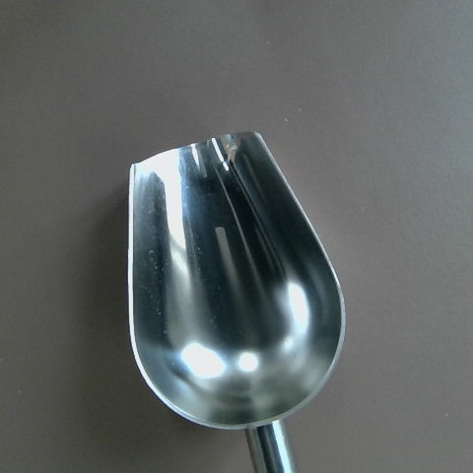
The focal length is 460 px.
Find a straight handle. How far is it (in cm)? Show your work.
Pixel: (268, 440)
Opposite edges: (250, 455), (289, 445)
Size in pixels = sqrt((289 - 250)^2 + (455 - 445)^2) = 40 px
Physical size: about 2.1 cm
Distance from the camera = focal length * physical size / size in pixels = 460 * 2.1 / 40 = 24.1 cm
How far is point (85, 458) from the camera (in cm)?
24.6
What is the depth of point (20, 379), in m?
0.253
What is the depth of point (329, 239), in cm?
24.7
